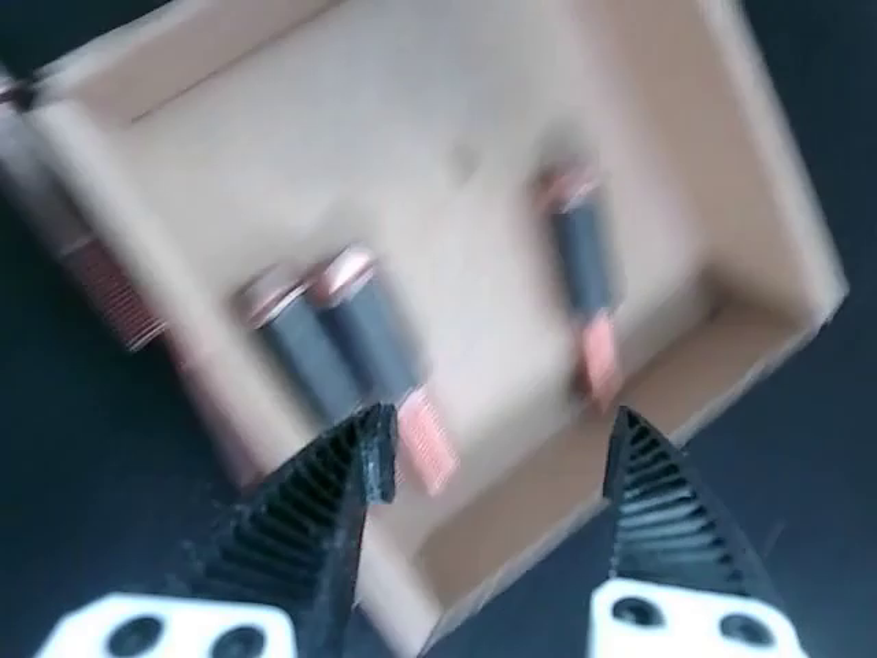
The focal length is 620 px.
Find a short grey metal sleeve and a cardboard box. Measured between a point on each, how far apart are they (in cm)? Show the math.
Short grey metal sleeve: pixel (306, 350), depth ≈ 17.8 cm
Cardboard box: pixel (217, 129), depth ≈ 17.6 cm
Gap in the image plane ≈ 6.7 cm
Depth gap = 17.8 - 17.6 = 0.2 cm
Total distance = sqrt(gap in the image plane^2 + depth gap^2) = sqrt(6.7^2 + 0.2^2) = 6.7 cm
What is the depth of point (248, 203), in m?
0.181
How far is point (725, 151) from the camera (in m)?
0.195
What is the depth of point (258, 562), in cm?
8.7
